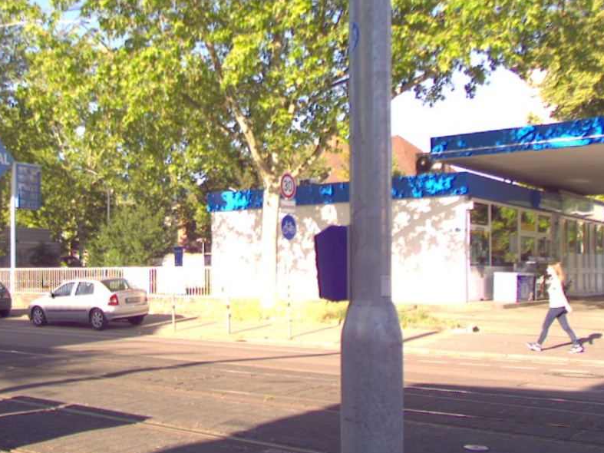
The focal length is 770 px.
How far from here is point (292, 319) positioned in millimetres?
20712

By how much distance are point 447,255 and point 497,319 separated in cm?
400

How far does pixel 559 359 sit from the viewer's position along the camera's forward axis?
14493mm

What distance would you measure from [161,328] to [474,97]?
34.3 ft

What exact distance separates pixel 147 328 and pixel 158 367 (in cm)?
1025

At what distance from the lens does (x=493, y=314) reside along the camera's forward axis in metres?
21.7

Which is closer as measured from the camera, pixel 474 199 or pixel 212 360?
pixel 212 360

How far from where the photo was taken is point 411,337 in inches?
694

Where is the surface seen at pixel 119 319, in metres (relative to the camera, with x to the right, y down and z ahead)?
(-5.01, 2.47, 20.45)

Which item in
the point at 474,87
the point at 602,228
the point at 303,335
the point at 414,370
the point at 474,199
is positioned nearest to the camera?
the point at 414,370

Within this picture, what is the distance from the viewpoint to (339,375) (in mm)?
10041

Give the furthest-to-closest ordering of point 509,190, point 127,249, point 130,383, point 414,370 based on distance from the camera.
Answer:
point 127,249
point 509,190
point 414,370
point 130,383

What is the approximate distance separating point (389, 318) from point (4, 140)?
764 inches

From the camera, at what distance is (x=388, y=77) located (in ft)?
6.43

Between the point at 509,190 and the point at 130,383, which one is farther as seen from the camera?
the point at 509,190

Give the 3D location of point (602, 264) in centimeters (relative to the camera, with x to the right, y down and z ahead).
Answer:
(1365, 179, 3864)

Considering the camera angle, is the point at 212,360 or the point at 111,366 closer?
the point at 111,366

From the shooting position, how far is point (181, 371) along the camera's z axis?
10.2 meters

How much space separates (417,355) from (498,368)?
3.06 metres

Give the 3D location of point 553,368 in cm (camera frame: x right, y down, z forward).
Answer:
(383, 216, 1275)

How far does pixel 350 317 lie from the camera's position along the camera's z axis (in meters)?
20.0

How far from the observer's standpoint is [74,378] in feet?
30.9

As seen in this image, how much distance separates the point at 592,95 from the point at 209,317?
39001 mm
